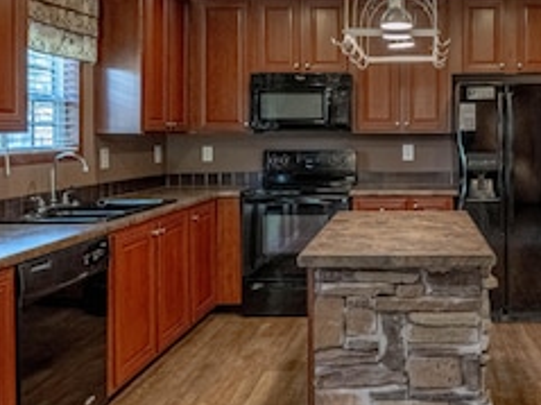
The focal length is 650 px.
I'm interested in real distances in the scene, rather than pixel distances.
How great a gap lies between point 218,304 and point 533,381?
2.36m

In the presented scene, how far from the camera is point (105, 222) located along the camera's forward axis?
329cm

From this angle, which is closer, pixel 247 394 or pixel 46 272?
pixel 46 272

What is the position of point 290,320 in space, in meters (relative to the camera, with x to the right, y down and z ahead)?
(0.18, 0.81, 4.72)

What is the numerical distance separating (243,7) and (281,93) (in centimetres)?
74

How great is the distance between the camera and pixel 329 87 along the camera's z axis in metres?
4.82

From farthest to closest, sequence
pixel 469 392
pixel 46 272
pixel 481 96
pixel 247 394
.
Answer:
pixel 481 96 → pixel 247 394 → pixel 46 272 → pixel 469 392

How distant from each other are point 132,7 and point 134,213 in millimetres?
1459

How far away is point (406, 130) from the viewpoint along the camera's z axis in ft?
16.0

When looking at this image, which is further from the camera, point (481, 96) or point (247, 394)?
point (481, 96)

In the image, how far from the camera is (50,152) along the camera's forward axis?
3922 millimetres

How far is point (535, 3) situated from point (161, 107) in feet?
9.21

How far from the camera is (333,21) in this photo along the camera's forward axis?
4891 mm

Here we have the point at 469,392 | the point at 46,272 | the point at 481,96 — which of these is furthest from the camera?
the point at 481,96

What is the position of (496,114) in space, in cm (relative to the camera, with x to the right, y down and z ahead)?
(159, -62, 431)

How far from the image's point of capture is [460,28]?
15.3 ft

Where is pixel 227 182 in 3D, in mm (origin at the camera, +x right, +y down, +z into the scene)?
(-296, -181, 5409)

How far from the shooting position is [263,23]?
16.4 ft

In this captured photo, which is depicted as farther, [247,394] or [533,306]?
[533,306]

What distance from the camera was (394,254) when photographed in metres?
2.26

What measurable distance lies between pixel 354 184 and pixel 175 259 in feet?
5.09

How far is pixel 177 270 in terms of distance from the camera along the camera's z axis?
13.8 feet

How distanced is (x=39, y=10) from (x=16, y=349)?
1844mm
